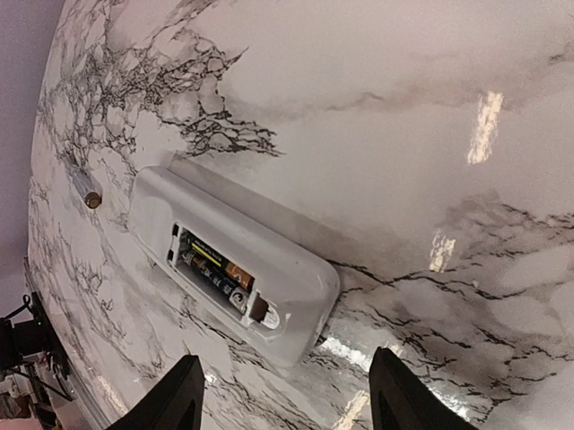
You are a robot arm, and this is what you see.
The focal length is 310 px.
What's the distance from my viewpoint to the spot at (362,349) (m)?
0.113
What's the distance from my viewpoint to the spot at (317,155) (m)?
0.120
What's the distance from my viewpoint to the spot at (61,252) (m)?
0.324
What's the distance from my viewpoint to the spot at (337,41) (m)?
0.111
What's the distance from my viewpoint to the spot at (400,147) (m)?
0.102
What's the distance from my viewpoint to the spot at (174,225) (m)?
0.140
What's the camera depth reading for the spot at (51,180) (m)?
0.340
